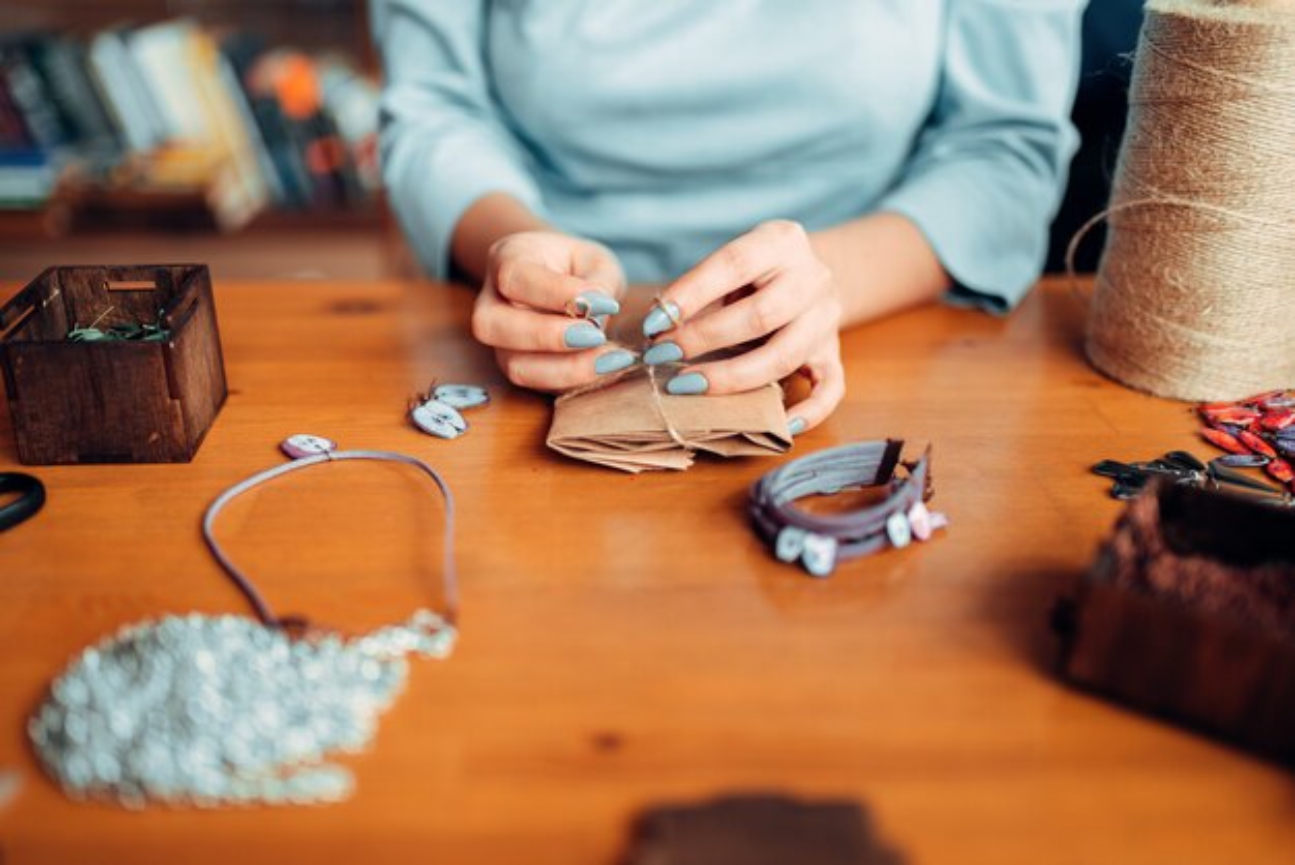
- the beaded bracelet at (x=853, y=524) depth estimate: 61.4 cm
